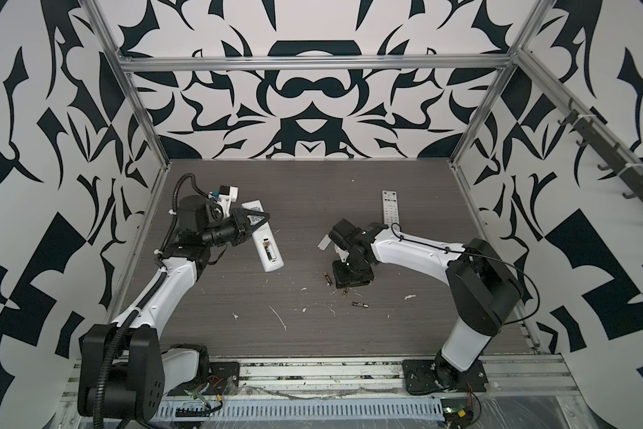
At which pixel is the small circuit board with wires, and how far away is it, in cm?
(458, 413), 70.9 cm
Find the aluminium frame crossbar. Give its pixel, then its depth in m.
(125, 63), 0.939 m
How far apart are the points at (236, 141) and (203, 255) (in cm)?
65.8
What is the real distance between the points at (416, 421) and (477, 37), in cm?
103.5
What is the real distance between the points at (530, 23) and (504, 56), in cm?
10.4
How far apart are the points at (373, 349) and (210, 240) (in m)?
0.51
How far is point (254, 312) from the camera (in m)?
0.86
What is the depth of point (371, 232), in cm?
66.7
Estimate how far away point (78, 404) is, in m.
0.41
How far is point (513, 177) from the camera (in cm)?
95.2
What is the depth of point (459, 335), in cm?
58.2
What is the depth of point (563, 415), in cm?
70.9
